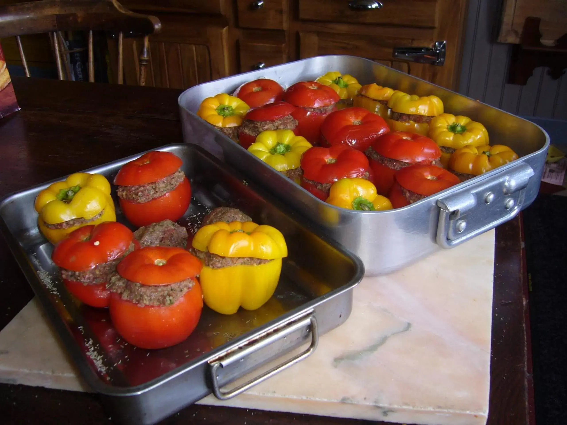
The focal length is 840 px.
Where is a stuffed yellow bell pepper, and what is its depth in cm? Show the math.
Pixel: (239, 264)
Edges: (223, 313), (252, 223)
Size in the image = sqrt((252 - 223)**2 + (313 - 223)**2) = 95 px
True size ~ 9.0 cm
Depth = focal length * true size / size in the image = 840 * 9.0 / 95 = 79.6 cm
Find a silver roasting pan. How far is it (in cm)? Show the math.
Pixel: (411, 220)
Edges: (184, 123), (533, 200)
Size in the image = sqrt((533 - 184)**2 + (200 - 123)**2) = 357 px
True size ~ 36.4 cm
Depth = focal length * true size / size in the image = 840 * 36.4 / 357 = 85.6 cm
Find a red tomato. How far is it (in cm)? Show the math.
Pixel: (156, 320)
Edges: (114, 325), (199, 314)
Size in the image = sqrt((199 - 114)**2 + (325 - 314)**2) = 86 px
True size ~ 7.6 cm
Depth = focal length * true size / size in the image = 840 * 7.6 / 86 = 74.2 cm
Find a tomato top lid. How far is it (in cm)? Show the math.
Pixel: (159, 265)
Edges: (116, 268), (201, 263)
Size in the image = sqrt((201 - 116)**2 + (268 - 263)**2) = 85 px
True size ~ 7.6 cm
Depth = focal length * true size / size in the image = 840 * 7.6 / 85 = 75.1 cm
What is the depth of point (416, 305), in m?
0.822
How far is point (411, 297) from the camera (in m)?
0.833
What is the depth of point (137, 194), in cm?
91.4
